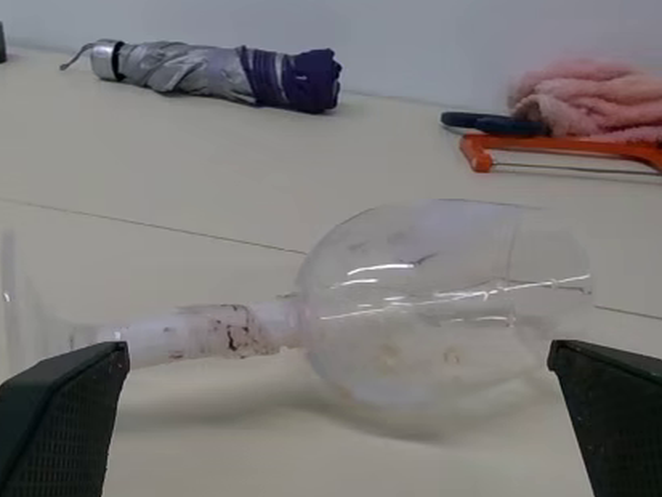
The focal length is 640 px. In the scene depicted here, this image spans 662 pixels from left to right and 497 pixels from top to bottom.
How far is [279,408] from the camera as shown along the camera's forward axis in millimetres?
203

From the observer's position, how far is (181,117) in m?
0.52

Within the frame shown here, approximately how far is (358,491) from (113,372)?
10.8 cm

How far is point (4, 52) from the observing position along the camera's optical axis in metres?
0.65

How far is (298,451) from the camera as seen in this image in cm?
18.8

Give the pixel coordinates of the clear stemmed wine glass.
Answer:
(412,310)

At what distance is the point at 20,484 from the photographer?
5.9 cm

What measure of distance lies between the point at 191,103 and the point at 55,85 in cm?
13.0

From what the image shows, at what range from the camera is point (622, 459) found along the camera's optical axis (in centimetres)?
8.5

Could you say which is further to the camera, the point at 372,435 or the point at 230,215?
the point at 230,215

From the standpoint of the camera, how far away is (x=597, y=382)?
0.303 feet

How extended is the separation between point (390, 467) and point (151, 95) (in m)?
0.48

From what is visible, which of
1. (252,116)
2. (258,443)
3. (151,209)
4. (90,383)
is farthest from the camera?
(252,116)

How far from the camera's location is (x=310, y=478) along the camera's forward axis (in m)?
0.18

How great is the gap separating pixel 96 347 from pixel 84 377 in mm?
16

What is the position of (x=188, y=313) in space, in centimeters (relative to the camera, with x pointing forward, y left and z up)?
(18.7, 4.3, -1.9)

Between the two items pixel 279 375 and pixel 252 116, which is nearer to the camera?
pixel 279 375

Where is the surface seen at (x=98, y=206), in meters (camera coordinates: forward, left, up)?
(0.344, 0.129, 0.024)
